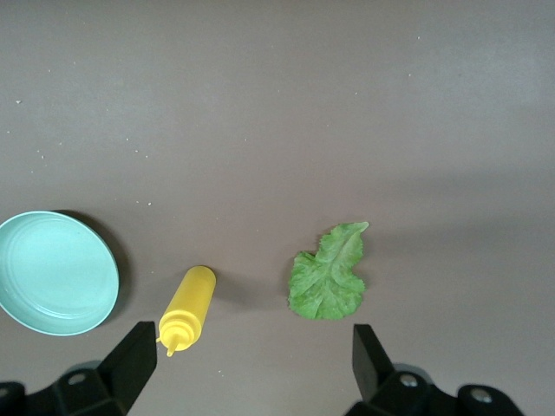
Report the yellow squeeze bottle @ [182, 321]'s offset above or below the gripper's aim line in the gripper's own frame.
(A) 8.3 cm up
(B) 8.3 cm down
(B) 8.3 cm down
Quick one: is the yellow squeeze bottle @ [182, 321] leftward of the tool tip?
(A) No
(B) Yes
(B) Yes
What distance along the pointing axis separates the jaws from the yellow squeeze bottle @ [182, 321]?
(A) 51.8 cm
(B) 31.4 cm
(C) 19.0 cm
(C) 19.0 cm
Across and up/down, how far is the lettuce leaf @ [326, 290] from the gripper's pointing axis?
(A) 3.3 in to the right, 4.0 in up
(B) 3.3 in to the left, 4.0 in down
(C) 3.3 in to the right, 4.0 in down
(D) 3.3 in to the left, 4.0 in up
(C) 3.3 in to the right, 4.0 in down
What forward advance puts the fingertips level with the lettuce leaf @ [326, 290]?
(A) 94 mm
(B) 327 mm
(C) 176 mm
(B) 327 mm
